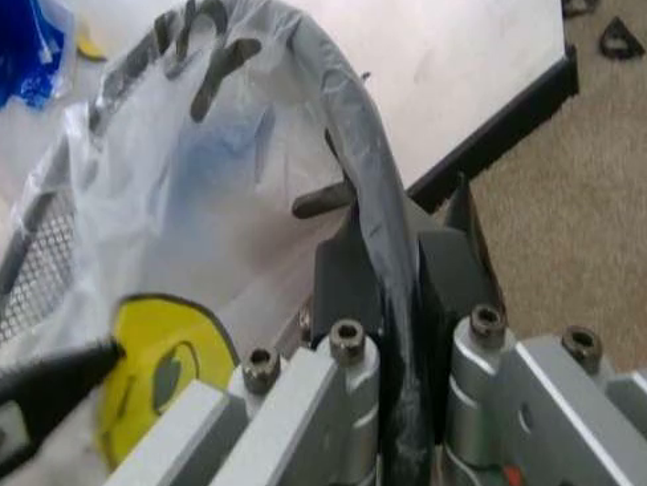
Operator: Depth to the bin seen at column 358, row 185, please.
Robot: 0.108m
Operator: How much distance separates the camera from the spot at column 462, row 270?
Robot: 0.099m
Operator: How far away from the viewer does the spot at column 336, row 408 sit?
Robot: 0.076m
Operator: Could you estimate how far the spot at column 353, row 445 is from the camera?
Robot: 0.086m
